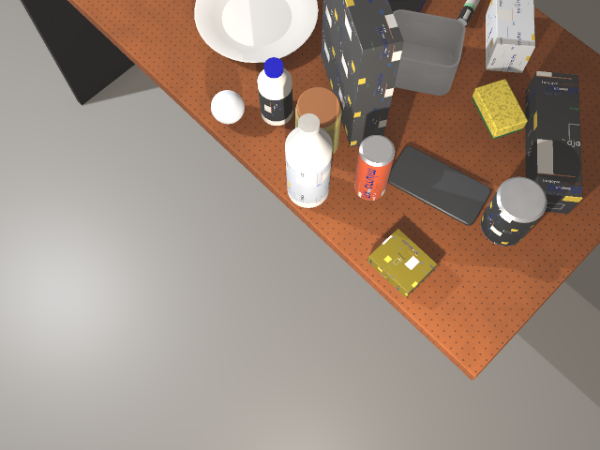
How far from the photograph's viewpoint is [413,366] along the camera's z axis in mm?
1782

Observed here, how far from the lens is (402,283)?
3.548ft

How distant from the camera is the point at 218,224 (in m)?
1.924

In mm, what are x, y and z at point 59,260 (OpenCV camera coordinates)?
(-643, 94, 1890)

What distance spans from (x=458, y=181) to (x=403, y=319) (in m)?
0.732

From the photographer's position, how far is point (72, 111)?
6.746 feet

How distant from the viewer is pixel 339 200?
1.163 metres

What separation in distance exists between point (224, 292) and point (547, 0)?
134.2 centimetres

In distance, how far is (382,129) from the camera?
3.829ft

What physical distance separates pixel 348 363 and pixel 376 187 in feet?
2.580

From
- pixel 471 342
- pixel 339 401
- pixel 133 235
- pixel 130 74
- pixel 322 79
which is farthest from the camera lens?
pixel 130 74

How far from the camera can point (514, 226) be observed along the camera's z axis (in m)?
1.051

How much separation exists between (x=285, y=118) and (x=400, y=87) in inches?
8.39

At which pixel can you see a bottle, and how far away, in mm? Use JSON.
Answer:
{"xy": [308, 162], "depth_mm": 1011}

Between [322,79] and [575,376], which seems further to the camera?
[575,376]

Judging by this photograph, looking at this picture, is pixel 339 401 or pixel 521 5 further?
pixel 339 401

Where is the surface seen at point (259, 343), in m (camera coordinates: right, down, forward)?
(-0.104, 0.303, 1.805)

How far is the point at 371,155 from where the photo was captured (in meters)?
1.043
